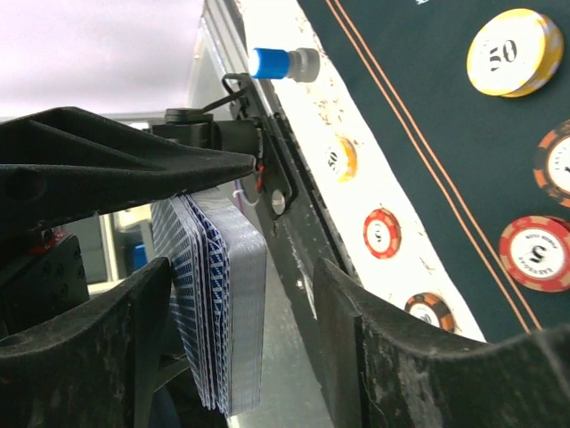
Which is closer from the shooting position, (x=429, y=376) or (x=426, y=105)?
(x=429, y=376)

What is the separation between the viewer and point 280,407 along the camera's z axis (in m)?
0.557

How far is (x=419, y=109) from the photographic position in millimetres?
278

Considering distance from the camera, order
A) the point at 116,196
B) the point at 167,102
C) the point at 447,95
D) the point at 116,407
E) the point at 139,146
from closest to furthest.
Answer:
the point at 116,407 < the point at 116,196 < the point at 139,146 < the point at 447,95 < the point at 167,102

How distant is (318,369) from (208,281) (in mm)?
378

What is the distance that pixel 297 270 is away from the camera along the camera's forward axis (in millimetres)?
461

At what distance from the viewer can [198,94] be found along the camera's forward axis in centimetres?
70.6

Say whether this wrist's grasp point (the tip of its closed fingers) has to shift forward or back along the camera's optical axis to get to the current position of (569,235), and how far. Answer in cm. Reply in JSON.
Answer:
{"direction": "forward", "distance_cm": 4.9}

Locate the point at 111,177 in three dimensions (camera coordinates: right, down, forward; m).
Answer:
(-0.051, -0.011, 0.110)

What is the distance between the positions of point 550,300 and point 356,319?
18.5 centimetres

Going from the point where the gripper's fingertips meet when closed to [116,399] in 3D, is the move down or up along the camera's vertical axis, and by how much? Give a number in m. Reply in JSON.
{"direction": "down", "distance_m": 0.023}

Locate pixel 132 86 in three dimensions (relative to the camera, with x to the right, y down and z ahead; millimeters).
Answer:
(-286, -237, 702)

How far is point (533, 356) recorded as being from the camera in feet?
0.118

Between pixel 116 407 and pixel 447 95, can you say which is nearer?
pixel 116 407

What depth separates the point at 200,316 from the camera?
0.112 metres

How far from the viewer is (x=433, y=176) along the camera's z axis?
0.275m

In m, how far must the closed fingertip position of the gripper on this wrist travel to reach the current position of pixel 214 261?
0.046

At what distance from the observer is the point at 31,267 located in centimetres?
13.7

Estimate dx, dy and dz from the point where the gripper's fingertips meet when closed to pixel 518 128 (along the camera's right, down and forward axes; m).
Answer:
(0.144, -0.067, 0.073)

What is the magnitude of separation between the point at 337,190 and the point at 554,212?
19.0 cm

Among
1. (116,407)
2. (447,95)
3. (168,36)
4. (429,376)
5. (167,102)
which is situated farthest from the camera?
(167,102)

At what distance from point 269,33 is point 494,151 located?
0.310 metres

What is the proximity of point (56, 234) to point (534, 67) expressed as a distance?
0.238 meters

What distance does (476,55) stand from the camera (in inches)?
8.63

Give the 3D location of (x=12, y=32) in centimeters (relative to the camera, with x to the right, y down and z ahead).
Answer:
(-40.2, -26.8, 53.8)

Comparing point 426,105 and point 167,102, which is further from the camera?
point 167,102

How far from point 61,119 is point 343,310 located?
4.88 inches
